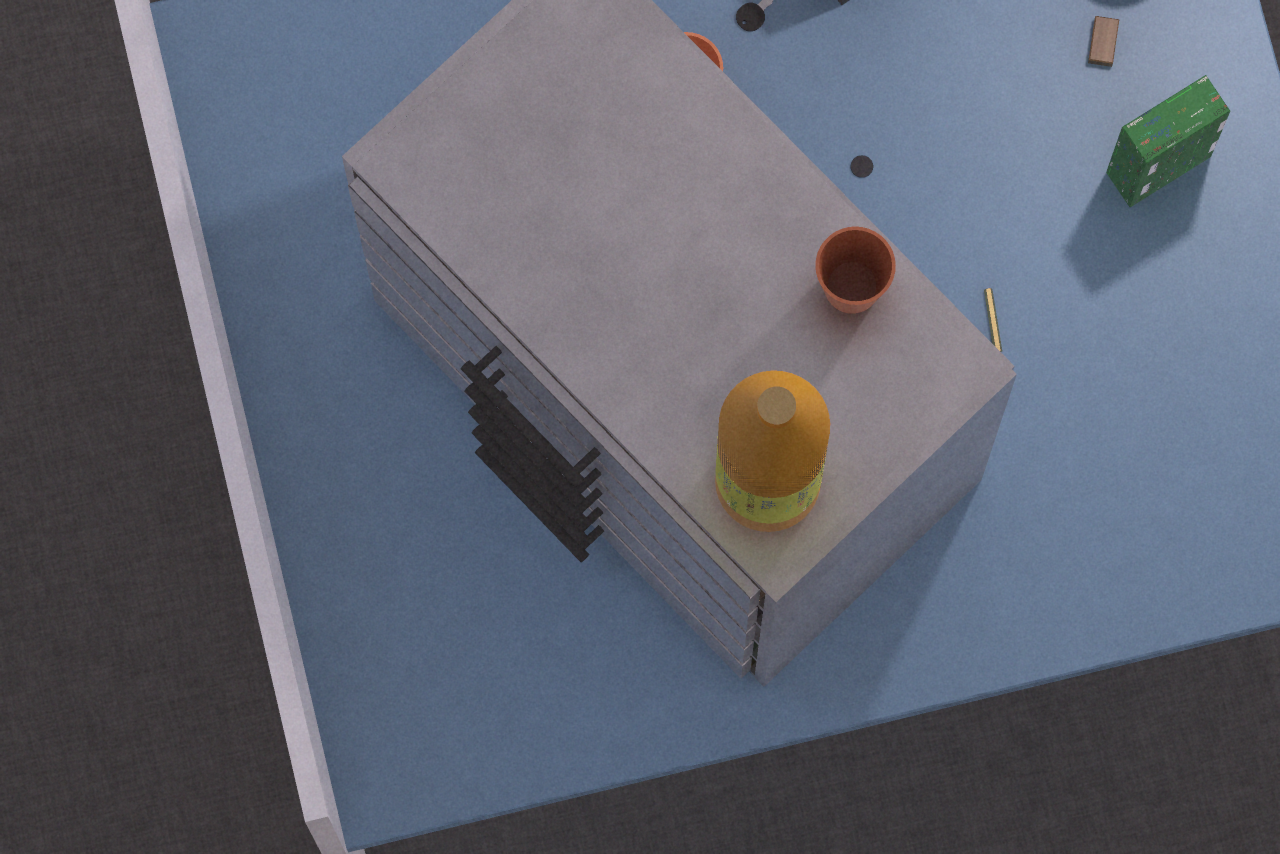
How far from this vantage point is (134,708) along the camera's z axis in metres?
5.50

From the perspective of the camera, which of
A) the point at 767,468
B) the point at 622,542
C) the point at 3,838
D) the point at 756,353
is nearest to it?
the point at 767,468

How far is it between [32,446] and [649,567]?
1.02m

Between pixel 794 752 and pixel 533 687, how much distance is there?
2.264ft

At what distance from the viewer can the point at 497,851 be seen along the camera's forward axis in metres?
5.47

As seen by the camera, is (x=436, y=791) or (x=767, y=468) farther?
(x=436, y=791)

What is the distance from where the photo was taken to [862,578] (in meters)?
4.77

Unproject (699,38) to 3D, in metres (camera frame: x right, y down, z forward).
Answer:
(0.055, -0.358, 4.894)

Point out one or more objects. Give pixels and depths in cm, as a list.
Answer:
- bottle [771, 450]: 414.0 cm
- coin [861, 166]: 494.6 cm

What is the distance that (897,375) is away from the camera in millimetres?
4422

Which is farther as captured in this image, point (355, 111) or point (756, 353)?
point (355, 111)

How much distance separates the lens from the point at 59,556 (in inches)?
217.63

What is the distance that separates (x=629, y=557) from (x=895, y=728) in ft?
2.44

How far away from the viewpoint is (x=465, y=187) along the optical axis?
14.612 feet

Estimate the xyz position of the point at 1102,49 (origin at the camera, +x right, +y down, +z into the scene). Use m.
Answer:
(0.432, -0.352, 4.956)

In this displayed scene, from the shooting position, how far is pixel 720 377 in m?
4.42

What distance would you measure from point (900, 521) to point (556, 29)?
535mm

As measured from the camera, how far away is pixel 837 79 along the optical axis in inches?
195.46
